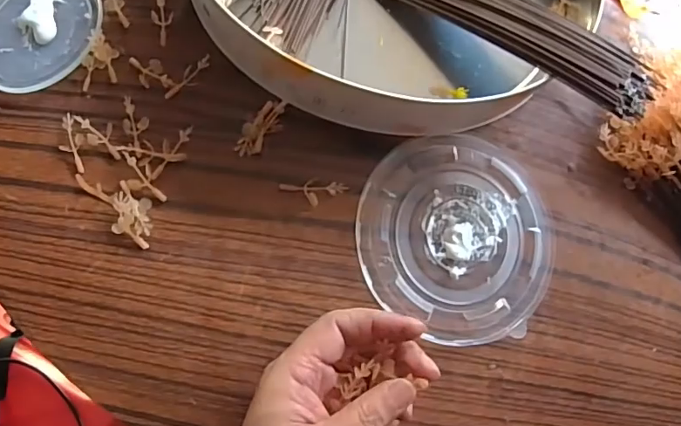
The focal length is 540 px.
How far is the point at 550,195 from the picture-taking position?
367mm

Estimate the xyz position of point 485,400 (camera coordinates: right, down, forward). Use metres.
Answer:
(0.101, 0.124, 0.338)

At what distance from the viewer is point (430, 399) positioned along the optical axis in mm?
333

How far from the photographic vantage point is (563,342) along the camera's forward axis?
13.84 inches

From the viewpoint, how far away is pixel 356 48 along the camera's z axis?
0.356 meters

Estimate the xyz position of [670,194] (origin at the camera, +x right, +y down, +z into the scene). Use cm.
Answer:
(27.1, -2.7, 37.9)

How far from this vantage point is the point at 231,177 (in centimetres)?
33.2

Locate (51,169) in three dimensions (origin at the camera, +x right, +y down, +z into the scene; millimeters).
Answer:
(-188, -35, 315)

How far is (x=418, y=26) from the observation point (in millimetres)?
372

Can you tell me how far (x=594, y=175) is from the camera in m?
0.379

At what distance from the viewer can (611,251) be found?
371mm

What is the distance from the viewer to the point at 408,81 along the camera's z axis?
0.360m
